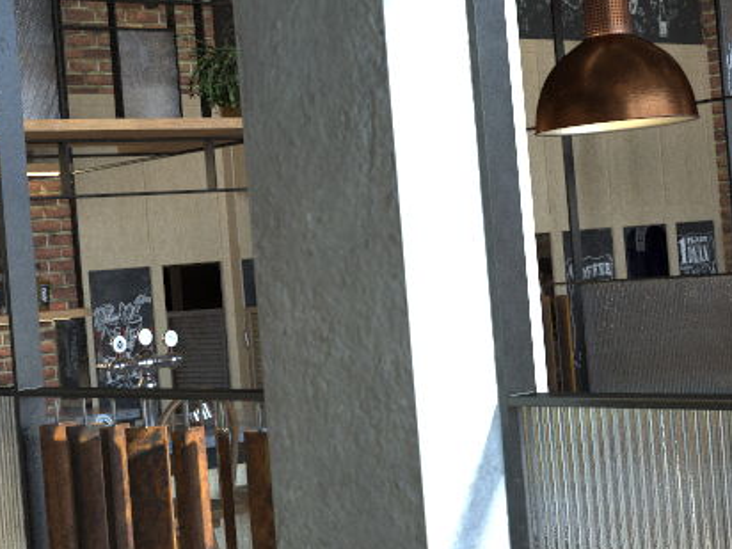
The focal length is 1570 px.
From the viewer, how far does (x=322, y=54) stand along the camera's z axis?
172 centimetres

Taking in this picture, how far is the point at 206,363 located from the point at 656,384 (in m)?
2.46

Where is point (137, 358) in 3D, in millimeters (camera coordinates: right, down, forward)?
(-869, 323, 6015)

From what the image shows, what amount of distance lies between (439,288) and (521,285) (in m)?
0.12

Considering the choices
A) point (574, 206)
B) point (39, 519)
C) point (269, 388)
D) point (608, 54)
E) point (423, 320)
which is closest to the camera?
point (423, 320)

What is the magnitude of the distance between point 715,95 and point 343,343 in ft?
22.8

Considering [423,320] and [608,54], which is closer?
[423,320]

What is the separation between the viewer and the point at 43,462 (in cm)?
235

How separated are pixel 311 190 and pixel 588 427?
38 centimetres

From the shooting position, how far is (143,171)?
25.9 ft

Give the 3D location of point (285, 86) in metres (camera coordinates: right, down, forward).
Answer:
(-0.09, -0.21, 1.76)

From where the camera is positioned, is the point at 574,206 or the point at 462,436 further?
the point at 574,206

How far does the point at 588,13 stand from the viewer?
153 inches

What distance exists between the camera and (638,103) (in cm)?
374

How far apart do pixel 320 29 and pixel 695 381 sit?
198 inches

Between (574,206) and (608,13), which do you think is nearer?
(608,13)

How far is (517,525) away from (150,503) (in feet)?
2.15

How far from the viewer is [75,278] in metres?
7.57

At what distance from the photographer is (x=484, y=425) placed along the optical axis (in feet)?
5.69

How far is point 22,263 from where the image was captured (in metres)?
2.41

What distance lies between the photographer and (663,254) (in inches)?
318

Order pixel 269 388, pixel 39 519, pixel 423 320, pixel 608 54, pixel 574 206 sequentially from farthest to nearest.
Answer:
pixel 574 206
pixel 608 54
pixel 39 519
pixel 269 388
pixel 423 320

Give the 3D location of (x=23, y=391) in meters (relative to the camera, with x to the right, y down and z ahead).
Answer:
(-0.52, 0.18, 2.38)
